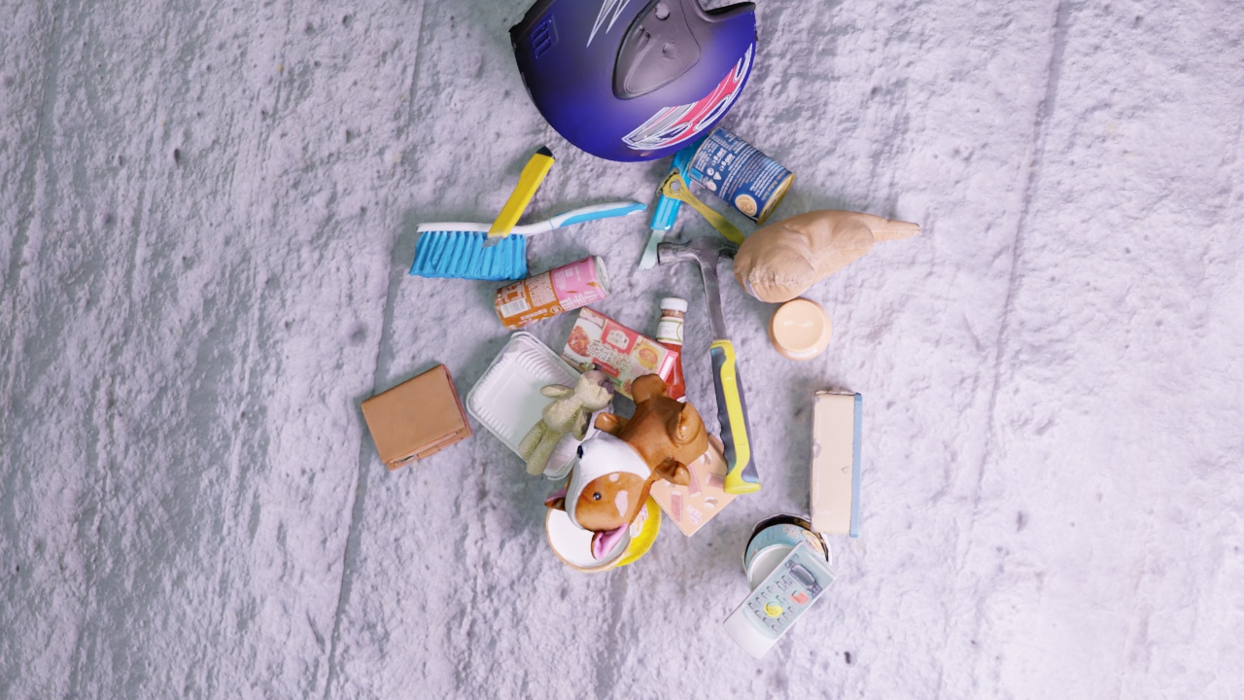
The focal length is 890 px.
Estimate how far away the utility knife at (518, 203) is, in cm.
115.1
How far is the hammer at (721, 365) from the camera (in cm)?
106.6
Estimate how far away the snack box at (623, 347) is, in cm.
111.6
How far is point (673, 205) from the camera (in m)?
1.13
